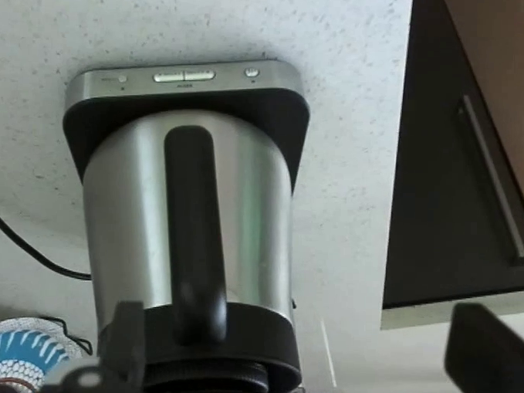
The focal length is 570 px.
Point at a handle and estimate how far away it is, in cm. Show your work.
Pixel: (194, 234)
Opposite edges: (187, 126), (202, 343)
Span in the image = √((202 − 187)² + (343 − 126)²) = 218 px
Real span ≈ 11.9 cm
Distance from the camera = focal length × real span / span in the image = 570 × 11.9 / 218 = 31.1 cm
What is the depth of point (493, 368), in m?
0.14
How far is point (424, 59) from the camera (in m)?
1.09
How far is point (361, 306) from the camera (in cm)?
77.0
